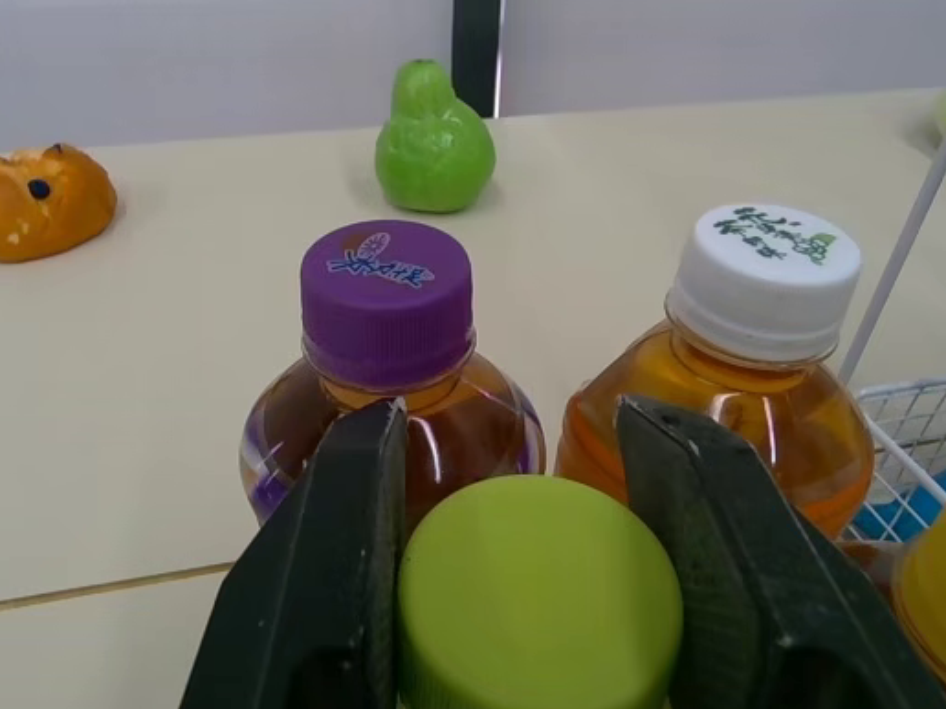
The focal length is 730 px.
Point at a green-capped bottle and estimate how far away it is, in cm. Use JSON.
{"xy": [539, 616], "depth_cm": 7.1}
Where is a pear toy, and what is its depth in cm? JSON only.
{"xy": [433, 149], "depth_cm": 42.2}
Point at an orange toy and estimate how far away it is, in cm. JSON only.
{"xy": [33, 204], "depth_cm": 38.7}
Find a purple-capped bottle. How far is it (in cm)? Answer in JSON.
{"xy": [385, 305], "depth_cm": 11.2}
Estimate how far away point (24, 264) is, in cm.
39.6
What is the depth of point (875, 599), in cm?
6.3
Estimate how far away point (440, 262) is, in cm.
12.1
